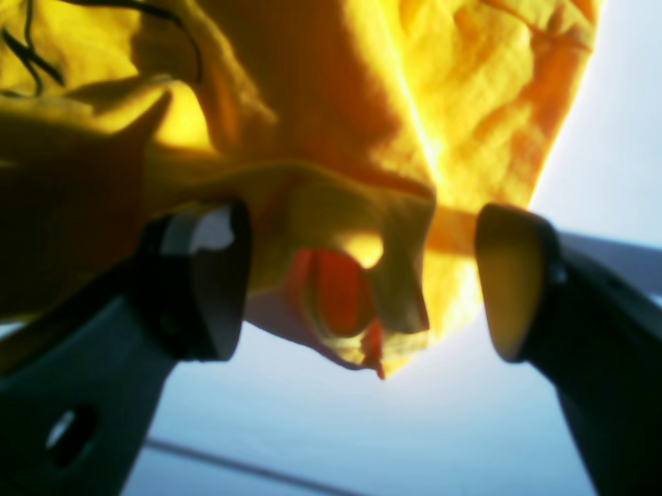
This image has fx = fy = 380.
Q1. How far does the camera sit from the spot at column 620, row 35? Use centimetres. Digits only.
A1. 14.5

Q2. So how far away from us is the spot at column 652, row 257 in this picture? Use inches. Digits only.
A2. 6.2

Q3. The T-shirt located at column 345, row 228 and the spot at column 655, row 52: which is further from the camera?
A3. spot at column 655, row 52

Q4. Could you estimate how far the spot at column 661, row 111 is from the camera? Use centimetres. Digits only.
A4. 14.8

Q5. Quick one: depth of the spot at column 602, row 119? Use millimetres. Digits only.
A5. 152

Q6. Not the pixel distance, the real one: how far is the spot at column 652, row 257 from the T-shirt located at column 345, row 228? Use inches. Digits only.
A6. 5.9

